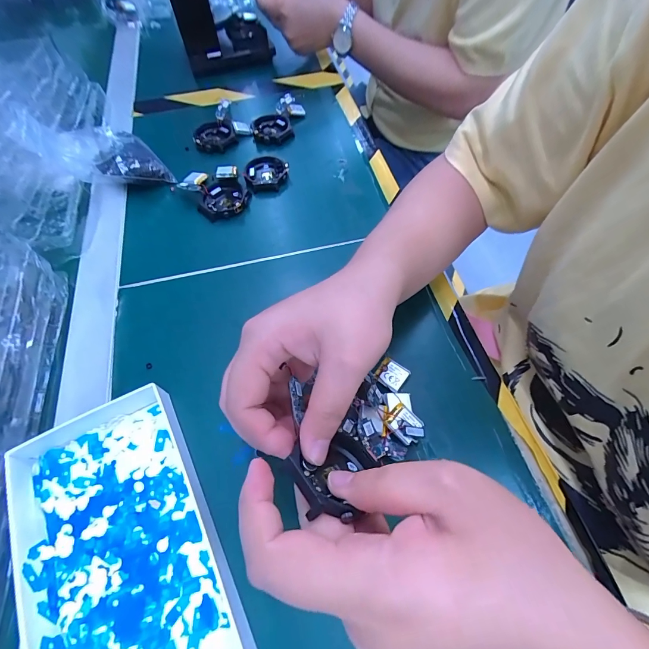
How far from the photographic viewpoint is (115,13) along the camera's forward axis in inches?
22.31

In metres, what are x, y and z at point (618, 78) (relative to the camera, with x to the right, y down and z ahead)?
(0.155, -0.129, 0.174)

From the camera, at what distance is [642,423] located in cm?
20.2

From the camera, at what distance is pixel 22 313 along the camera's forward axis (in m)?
0.265

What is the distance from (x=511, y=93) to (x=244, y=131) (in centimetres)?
30.7

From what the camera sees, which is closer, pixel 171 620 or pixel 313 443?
pixel 313 443

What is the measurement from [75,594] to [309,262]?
29.4 cm

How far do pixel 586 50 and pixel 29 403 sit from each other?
1.431ft

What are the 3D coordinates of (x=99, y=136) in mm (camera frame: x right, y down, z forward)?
(-252, -212, 373)

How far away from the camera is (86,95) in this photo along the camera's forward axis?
0.436 meters

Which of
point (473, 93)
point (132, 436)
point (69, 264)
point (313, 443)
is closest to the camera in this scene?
point (313, 443)

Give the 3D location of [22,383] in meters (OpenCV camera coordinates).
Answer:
(-0.227, 0.044, 0.250)

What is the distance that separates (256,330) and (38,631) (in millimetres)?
206

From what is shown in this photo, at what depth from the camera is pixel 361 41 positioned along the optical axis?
47.1 cm

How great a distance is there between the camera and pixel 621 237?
0.631 feet

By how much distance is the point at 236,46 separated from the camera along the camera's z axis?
1.635 feet

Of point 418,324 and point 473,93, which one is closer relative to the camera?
point 418,324

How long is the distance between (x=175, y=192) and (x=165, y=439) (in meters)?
0.269

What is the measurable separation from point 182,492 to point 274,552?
0.145m

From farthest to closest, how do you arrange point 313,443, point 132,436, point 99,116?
point 99,116 > point 132,436 > point 313,443

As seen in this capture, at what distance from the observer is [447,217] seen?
0.249 m

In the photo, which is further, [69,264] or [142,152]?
[142,152]

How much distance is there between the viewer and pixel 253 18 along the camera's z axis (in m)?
0.488
